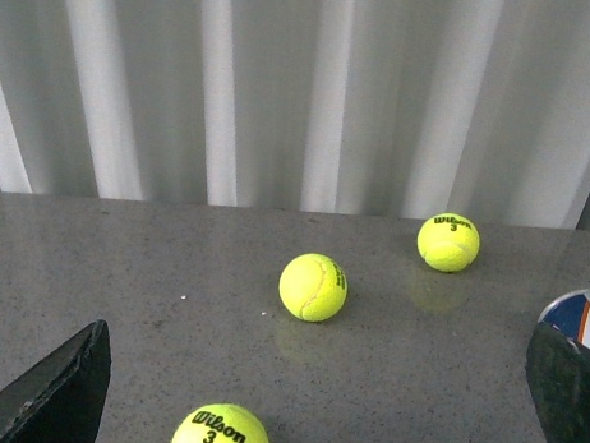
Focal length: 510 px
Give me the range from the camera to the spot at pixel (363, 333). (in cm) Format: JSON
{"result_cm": 50.3}
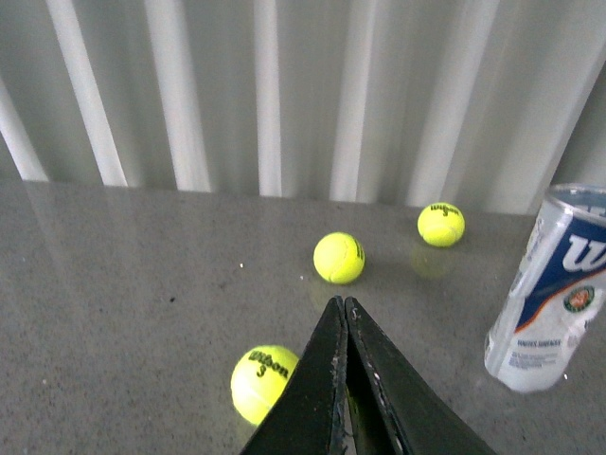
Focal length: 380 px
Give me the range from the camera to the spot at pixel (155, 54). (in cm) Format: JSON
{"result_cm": 57.6}
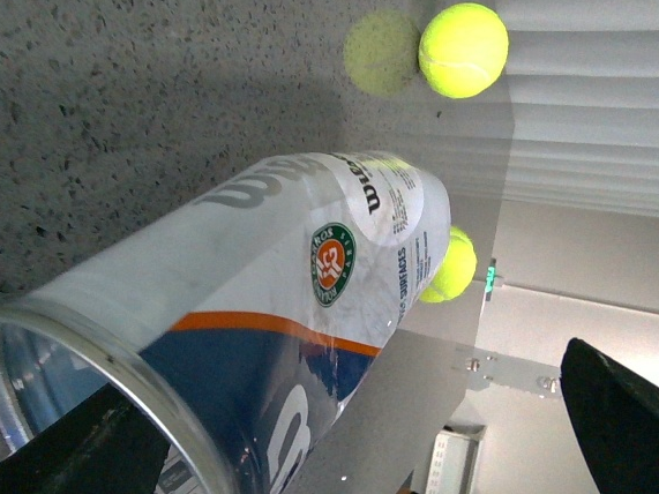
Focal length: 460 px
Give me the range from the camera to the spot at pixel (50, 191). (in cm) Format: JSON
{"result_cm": 11.6}
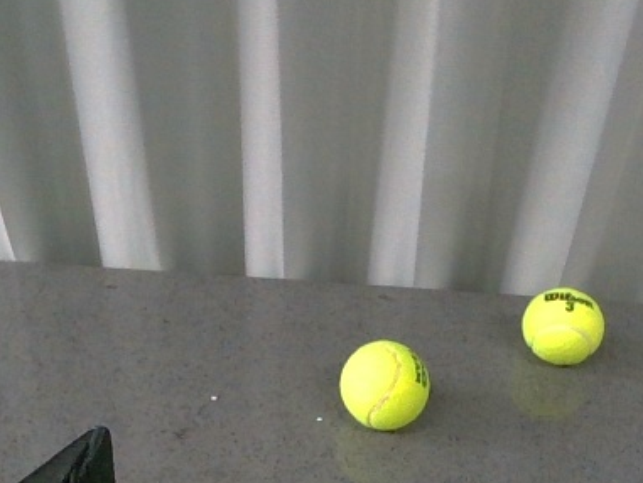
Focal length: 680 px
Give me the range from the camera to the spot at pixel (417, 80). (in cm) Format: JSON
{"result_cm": 61.6}
